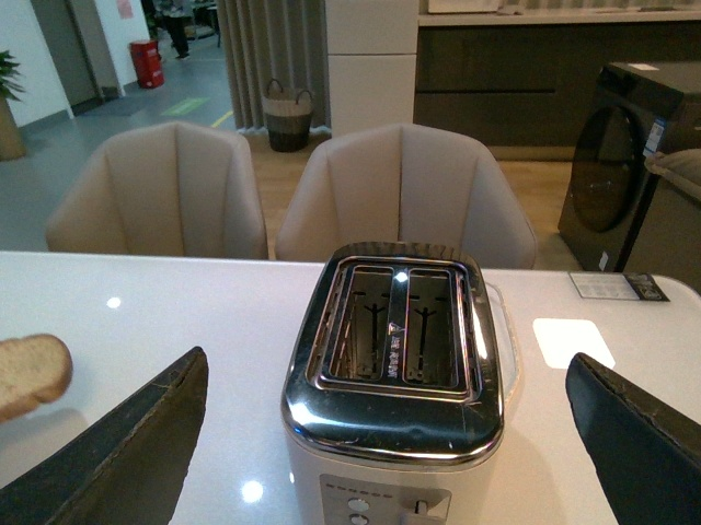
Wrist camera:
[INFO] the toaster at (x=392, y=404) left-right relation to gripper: right
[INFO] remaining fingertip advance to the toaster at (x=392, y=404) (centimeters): 12.5
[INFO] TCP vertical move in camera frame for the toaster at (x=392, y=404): down
